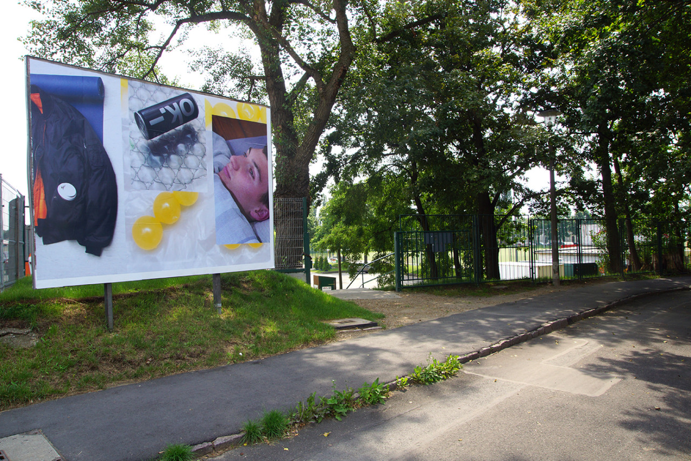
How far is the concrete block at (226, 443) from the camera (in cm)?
381.1
